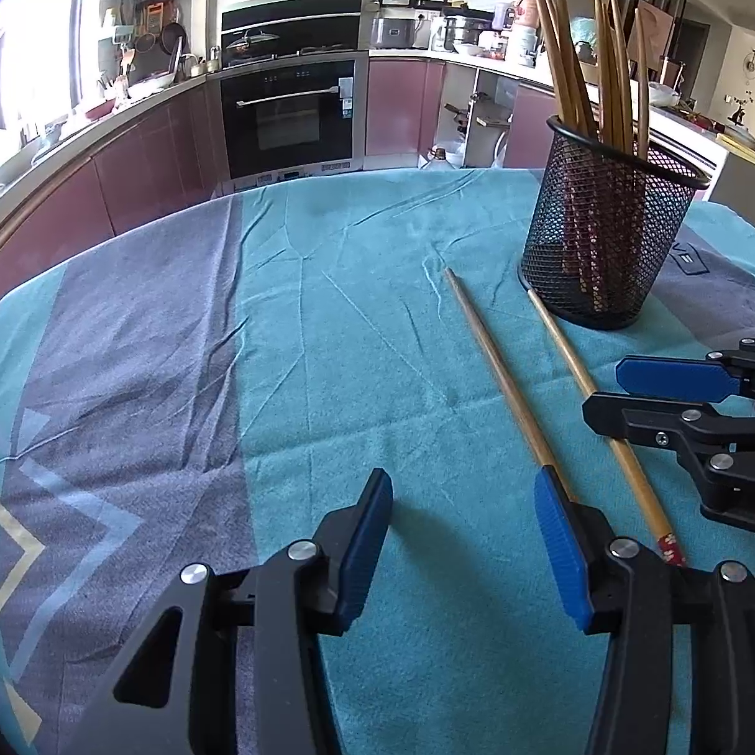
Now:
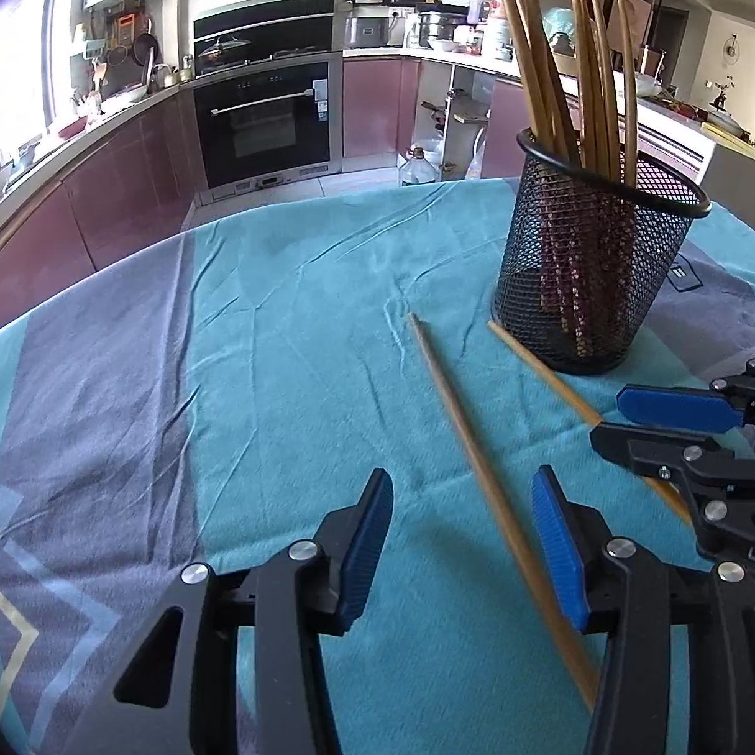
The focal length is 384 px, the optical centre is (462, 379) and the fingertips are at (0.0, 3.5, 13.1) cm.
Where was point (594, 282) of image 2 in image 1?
[610, 248]
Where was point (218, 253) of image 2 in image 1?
[266, 213]
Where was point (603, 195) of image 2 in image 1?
[618, 173]
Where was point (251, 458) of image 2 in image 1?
[297, 376]
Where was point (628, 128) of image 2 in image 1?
[641, 122]
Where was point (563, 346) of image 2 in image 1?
[581, 302]
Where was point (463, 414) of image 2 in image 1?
[494, 348]
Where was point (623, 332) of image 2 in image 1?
[635, 291]
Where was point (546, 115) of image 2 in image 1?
[571, 104]
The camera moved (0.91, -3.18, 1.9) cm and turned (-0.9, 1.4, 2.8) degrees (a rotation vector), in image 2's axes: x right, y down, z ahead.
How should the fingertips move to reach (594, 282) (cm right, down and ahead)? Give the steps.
In image 1: (610, 248)
Lens distortion: too large to triangulate
Depth by eye: about 14.6 cm
Right of the camera: about 5.4 cm
Down from the camera: about -3.9 cm
Offset = (right, down, depth) - fingertips = (5.4, -3.9, 14.6) - (0.0, 3.5, 13.1) = (5.4, -7.4, 1.5) cm
Would closing now pinch that exact spot? no
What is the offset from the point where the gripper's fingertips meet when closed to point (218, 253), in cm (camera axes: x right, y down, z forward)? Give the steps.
In image 1: (266, 213)
Lens distortion: too large to triangulate
Depth by eye: about 20.5 cm
Right of the camera: about -16.1 cm
Down from the camera: about -8.3 cm
Offset = (right, down, depth) - fingertips = (-16.1, -8.3, 20.5) - (0.0, 3.5, 13.1) = (-16.1, -11.8, 7.4) cm
Would closing now pinch that exact spot? no
